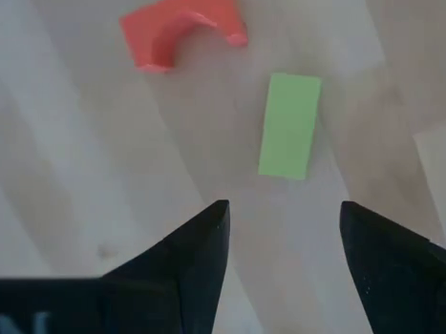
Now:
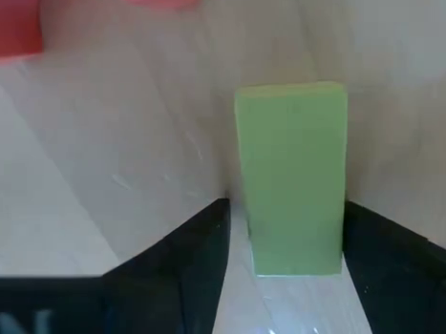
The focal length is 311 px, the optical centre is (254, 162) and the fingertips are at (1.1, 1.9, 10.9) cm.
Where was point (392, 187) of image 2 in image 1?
[345, 133]
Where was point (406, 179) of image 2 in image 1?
[353, 128]
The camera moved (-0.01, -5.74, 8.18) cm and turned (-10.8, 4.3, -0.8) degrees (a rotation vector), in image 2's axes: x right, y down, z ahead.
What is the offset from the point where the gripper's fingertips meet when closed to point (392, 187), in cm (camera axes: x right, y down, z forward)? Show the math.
Match in image 1: (345, 133)
Lens distortion: small
With the camera's turn undone = (345, 133) rotated by (10.8, -4.3, 0.8) degrees = (324, 74)
Disparity in y = 74 - 187 = -113 px
Pixels from centre = 74 - 162 = -88 px
Depth = (focal length × move down - pixels from centre × move ahead) / disparity = (311 × (-5.74) - (-88) × 8.18) / (-113) = (-1785.14 - (-719.84)) / (-113) = -1065.3 / (-113) = 9.4 cm
Right of the camera = (x - centre x) × depth / focal length = (392 - 254) × 9.4 / 311 = 4.2 cm
Down from the camera = (y - centre y) × depth / focal length = (187 - 162) × 9.4 / 311 = 0.8 cm
Offset = (right, down, depth) - fingertips = (4.2, 0.8, 9.4) - (1.1, 1.9, 10.9) = (3.1, -1.1, -1.5) cm
Between the fingers? maybe
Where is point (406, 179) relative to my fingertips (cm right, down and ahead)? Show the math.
Match in image 1: (353, 128)
Lens distortion: small
With the camera's turn undone = (353, 128) rotated by (10.8, -4.3, 0.8) degrees = (332, 69)
Disparity in y = 69 - 179 = -110 px
Pixels from centre = 69 - 162 = -93 px
Depth = (focal length × move down - pixels from centre × move ahead) / disparity = (311 × (-5.74) - (-93) × 8.18) / (-110) = (-1785.14 - (-760.74)) / (-110) = -1024.4 / (-110) = 9.3 cm
Right of the camera = (x - centre x) × depth / focal length = (406 - 254) × 9.3 / 311 = 4.5 cm
Down from the camera = (y - centre y) × depth / focal length = (179 - 162) × 9.3 / 311 = 0.5 cm
Offset = (right, down, depth) - fingertips = (4.5, 0.5, 9.3) - (1.1, 1.9, 10.9) = (3.4, -1.4, -1.6) cm
Between the fingers? maybe
